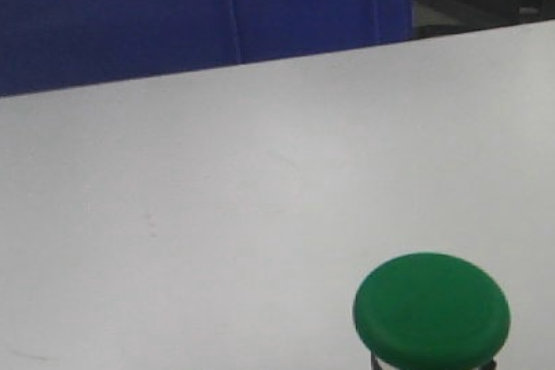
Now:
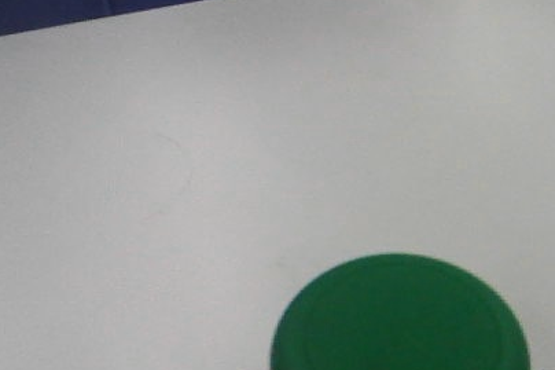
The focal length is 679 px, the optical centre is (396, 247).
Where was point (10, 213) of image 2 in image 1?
[171, 206]
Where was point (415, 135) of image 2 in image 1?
[476, 169]
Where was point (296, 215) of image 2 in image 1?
[378, 222]
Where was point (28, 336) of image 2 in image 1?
[184, 289]
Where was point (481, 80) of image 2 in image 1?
[535, 129]
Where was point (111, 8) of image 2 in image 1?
[242, 56]
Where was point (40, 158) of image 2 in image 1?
[192, 168]
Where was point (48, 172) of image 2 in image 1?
[198, 178]
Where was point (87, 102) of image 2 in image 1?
[226, 129]
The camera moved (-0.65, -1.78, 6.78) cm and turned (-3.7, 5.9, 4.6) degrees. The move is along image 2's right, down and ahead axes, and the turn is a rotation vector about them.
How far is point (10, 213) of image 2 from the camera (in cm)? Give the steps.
Match in image 1: (171, 206)
Lens distortion: small
Corrected for the turn = (171, 206) rotated by (3.7, -5.9, -4.6) degrees = (84, 181)
Disparity in x = 84 - 10 = 74 px
Pixels from centre = 84 - 396 = -312 px
Depth = (focal length · move right - pixels from centre · move ahead) / disparity = (679 · (-0.65) - (-312) · 6.78) / 74 = (-441.35 - (-2115.36)) / 74 = 1674.01 / 74 = 22.6 cm
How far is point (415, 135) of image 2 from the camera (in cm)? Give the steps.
Match in image 1: (476, 169)
Lens distortion: small
Corrected for the turn = (476, 169) rotated by (3.7, -5.9, -4.6) degrees = (398, 121)
Disparity in x = 398 - 415 = -17 px
Pixels from centre = 398 - 396 = 2 px
Depth = (focal length · move right - pixels from centre · move ahead) / disparity = (679 · (-0.65) - 2 · 6.78) / (-17) = (-441.35 - 13.56) / (-17) = -454.91 / (-17) = 26.8 cm
